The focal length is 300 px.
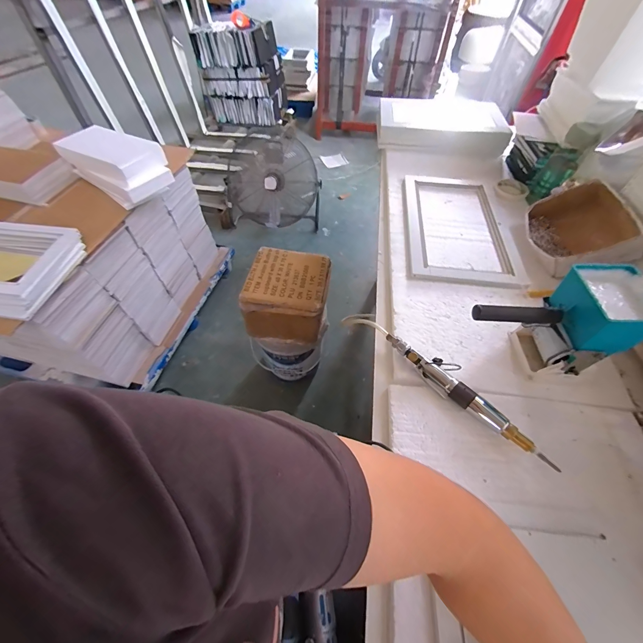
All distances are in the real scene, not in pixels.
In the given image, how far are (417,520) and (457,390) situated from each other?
0.325 m

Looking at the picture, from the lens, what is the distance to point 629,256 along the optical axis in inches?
24.41

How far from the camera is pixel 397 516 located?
8.42 inches

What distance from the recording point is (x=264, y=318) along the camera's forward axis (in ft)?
3.291

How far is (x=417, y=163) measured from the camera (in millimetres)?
1124

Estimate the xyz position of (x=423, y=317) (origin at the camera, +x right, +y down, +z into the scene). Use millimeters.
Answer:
(212, -7, 624)

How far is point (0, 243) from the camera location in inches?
38.22

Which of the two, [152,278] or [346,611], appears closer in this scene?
[346,611]

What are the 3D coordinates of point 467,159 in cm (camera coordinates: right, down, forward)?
(53.3, -59.0, 109.5)

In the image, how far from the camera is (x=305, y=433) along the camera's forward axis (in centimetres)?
19.1

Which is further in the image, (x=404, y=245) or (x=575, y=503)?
(x=404, y=245)

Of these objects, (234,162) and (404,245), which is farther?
(234,162)

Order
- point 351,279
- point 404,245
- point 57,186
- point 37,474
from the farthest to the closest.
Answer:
1. point 351,279
2. point 57,186
3. point 404,245
4. point 37,474

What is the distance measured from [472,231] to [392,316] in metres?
0.388

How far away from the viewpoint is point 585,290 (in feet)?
1.429

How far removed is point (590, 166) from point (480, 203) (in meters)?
0.254

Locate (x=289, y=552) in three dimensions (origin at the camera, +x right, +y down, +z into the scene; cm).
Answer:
(-1.5, 11.1, 14.5)

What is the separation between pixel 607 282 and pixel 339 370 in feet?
3.604

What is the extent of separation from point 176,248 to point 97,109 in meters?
1.503

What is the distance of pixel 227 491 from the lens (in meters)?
0.130

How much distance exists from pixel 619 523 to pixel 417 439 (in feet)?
0.926

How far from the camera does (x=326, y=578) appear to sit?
0.168 meters

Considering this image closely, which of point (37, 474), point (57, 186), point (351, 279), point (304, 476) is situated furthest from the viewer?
point (351, 279)
